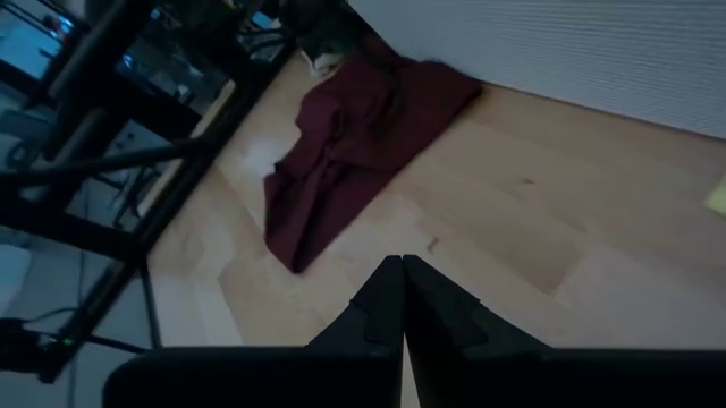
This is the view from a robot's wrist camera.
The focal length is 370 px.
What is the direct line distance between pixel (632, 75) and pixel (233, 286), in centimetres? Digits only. 41.5
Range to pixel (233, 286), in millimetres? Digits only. 432
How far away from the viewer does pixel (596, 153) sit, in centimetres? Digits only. 23.7
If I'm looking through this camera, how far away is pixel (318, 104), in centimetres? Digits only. 42.1
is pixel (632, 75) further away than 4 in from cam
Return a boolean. true
